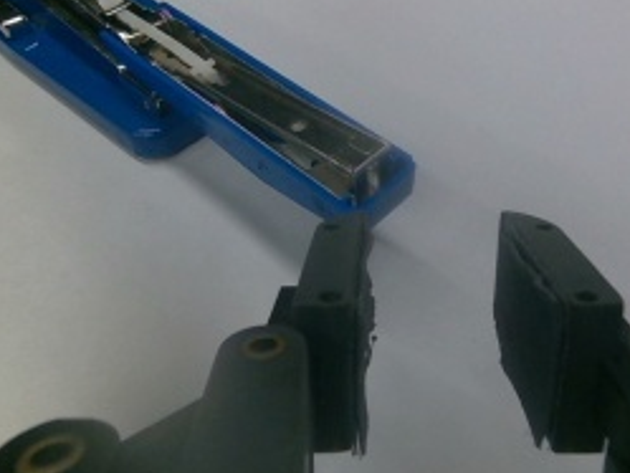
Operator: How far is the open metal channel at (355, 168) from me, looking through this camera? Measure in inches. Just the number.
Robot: 5.2
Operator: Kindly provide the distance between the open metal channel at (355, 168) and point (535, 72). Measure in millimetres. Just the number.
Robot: 115
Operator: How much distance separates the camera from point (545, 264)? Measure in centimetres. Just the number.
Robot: 7.7
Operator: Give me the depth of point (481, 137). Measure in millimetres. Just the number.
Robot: 186
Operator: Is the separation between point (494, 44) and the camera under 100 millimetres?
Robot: no
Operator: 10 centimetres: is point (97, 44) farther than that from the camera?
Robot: yes
